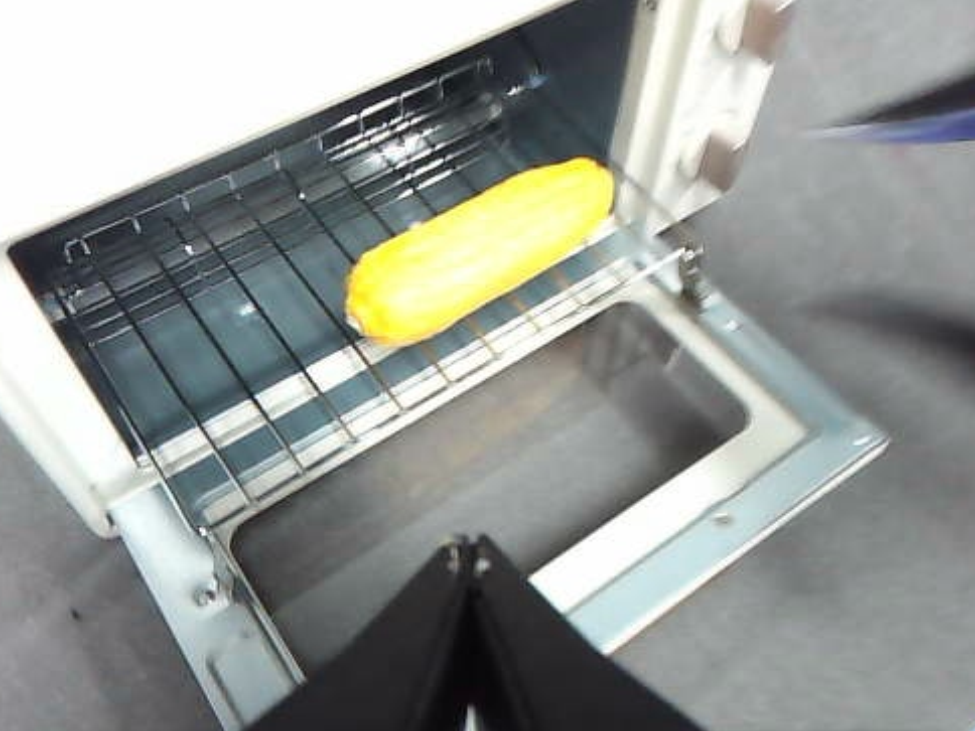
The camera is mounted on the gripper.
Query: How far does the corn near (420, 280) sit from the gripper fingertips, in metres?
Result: 0.251
